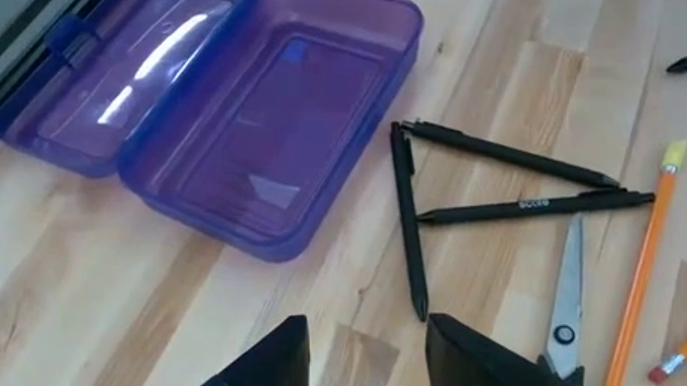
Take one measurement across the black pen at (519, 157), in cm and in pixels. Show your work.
True span ≈ 14.3 cm
Edge pixels: (403, 123), (617, 186)
Span in pixels = √((617 - 403)² + (186 - 123)²) = 223 px
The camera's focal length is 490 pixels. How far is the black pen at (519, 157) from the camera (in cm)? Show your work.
Depth = focal length · true span / span in pixels = 490 · 14.3 / 223 = 31.4 cm
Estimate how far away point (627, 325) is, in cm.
27.1
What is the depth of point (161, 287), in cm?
31.5
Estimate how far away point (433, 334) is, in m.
0.100
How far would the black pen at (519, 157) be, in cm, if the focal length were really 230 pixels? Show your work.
Depth = focal length · true span / span in pixels = 230 · 14.3 / 223 = 14.7 cm
